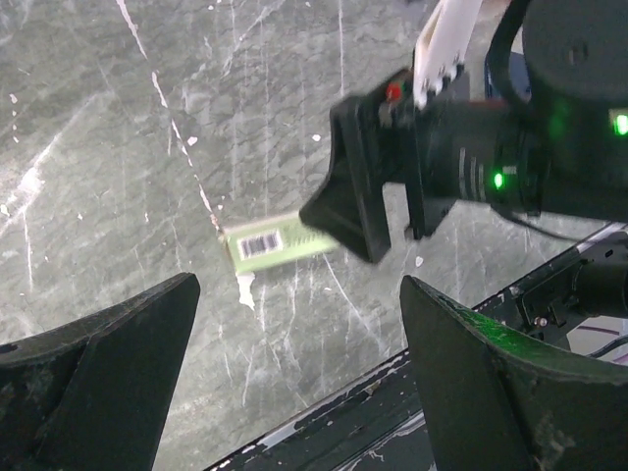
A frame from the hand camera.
How distant is the point at (362, 409) from the point at (171, 339)?
(A) 11.1 in
(B) 4.5 in
(C) 7.1 in
(D) 2.9 in
=> A
Estimate the real-world distance between the point at (121, 447) and the point at (78, 172).
(A) 10.2 in
(B) 6.4 in
=> A
I need to know which is nearer the camera, the point at (595, 348) or the point at (78, 172).
(A) the point at (78, 172)
(B) the point at (595, 348)
=> A
Depth reading at the point at (207, 190)?
(A) 12.8 in
(B) 7.6 in
=> A
For this photo, is the point at (121, 447) or the point at (362, 409) closer to the camera?
(A) the point at (121, 447)
(B) the point at (362, 409)
=> A
Which has the lower depth value, the point at (171, 339) or the point at (205, 213)?
(A) the point at (171, 339)
(B) the point at (205, 213)
=> A
Estimate how far the point at (207, 190) lies from the point at (205, 213) in the physical scene. Measure in inches.
=> 0.8 in
